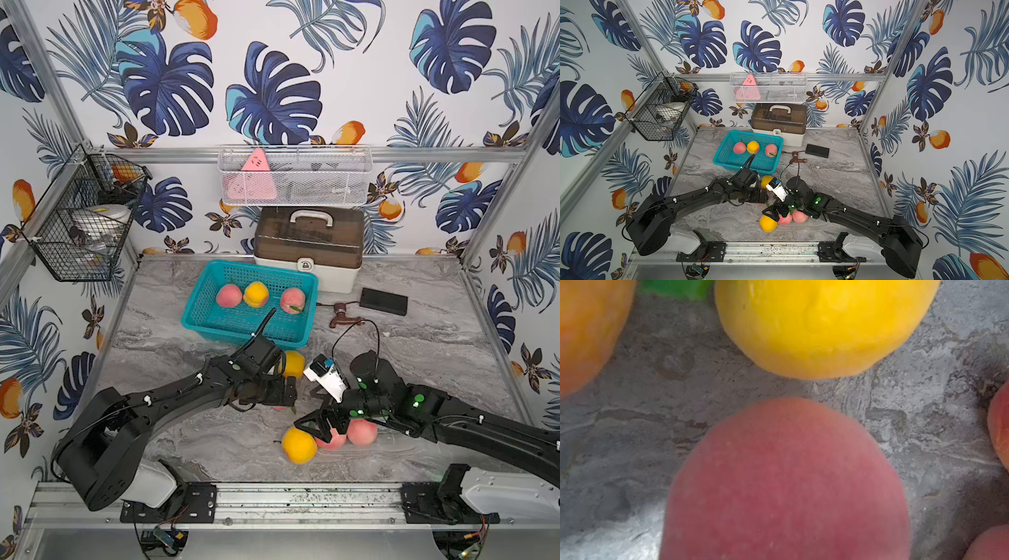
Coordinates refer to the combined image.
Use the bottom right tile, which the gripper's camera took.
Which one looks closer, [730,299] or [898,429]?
[730,299]

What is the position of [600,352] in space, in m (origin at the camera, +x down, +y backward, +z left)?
(-0.016, -0.087, 0.048)

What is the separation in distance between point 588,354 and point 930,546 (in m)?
0.190

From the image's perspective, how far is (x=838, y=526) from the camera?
8.0 cm

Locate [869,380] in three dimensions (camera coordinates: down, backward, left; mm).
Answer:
(-18, -157, -43)

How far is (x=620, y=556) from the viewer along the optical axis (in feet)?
0.440

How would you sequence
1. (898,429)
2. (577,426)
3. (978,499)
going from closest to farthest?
(577,426) → (898,429) → (978,499)

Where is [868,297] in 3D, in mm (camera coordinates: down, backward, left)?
(-28, -76, -20)

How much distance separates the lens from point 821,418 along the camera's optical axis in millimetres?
97

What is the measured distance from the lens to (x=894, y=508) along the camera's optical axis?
92 mm

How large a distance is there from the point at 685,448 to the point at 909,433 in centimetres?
11.3

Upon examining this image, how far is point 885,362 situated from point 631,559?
0.140 m

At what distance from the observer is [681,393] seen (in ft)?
0.432

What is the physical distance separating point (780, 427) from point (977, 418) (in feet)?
0.482

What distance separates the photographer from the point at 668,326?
0.416 feet

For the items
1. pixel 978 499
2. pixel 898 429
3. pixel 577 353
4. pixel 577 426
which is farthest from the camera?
pixel 978 499

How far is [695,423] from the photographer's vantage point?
13.5 cm

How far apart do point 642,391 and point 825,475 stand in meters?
0.082

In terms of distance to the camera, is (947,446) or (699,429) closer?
(699,429)

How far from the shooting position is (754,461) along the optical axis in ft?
0.274

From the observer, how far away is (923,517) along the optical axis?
0.181 meters

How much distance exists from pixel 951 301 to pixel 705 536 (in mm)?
163
